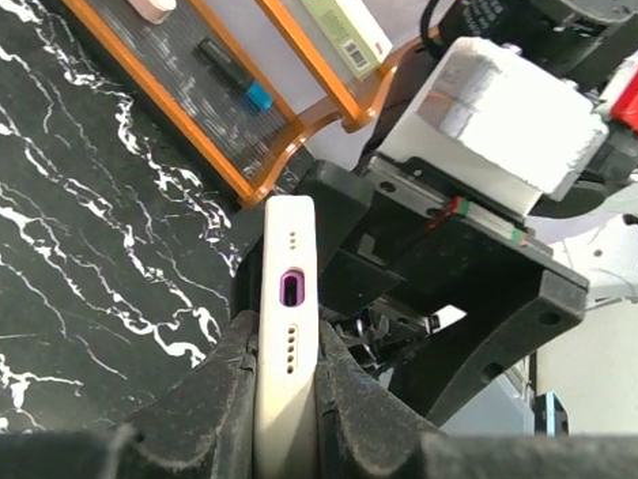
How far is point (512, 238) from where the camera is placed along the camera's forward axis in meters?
0.212

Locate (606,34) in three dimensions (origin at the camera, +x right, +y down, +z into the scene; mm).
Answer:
(104, -74, 218)

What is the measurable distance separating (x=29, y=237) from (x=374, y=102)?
13.43 inches

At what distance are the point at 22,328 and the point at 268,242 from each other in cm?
35.1

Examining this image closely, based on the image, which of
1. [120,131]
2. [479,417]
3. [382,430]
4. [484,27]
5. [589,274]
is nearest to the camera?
[382,430]

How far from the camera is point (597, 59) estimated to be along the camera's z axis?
23.5cm

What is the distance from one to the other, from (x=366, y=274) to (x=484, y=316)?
4.9 cm

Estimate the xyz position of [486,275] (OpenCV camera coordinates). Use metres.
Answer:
(0.063, 0.014, 0.224)

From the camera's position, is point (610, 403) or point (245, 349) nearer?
point (245, 349)

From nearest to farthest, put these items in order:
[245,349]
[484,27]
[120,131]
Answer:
1. [245,349]
2. [484,27]
3. [120,131]

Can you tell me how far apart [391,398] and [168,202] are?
503mm

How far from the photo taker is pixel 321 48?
1.988ft

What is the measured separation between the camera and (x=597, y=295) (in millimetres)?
512

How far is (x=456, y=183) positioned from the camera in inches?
8.28

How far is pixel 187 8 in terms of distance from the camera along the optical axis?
678 millimetres

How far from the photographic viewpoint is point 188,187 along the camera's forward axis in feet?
1.945

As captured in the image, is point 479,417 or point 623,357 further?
point 623,357

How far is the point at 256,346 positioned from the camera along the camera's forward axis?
112mm

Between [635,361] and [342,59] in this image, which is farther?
[635,361]

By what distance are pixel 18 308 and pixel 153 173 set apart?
0.646ft

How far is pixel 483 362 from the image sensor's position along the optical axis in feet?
0.746

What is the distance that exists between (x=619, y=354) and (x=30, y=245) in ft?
9.633

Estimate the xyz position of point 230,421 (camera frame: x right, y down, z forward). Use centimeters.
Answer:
(-1.2, 2.5, 7.8)
